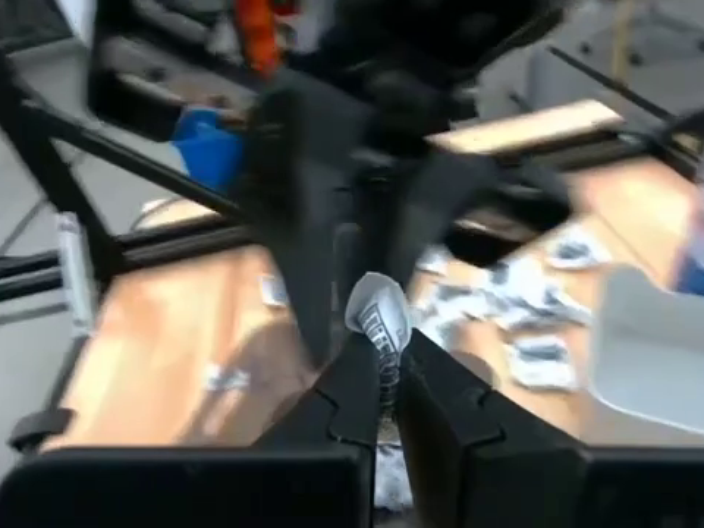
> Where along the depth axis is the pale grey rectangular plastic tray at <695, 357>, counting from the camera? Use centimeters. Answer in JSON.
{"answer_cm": 37.2}
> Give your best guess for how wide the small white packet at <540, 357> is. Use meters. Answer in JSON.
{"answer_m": 0.049}
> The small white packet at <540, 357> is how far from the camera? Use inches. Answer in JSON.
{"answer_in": 15.9}
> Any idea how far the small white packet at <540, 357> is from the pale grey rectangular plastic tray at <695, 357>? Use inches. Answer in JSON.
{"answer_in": 4.5}
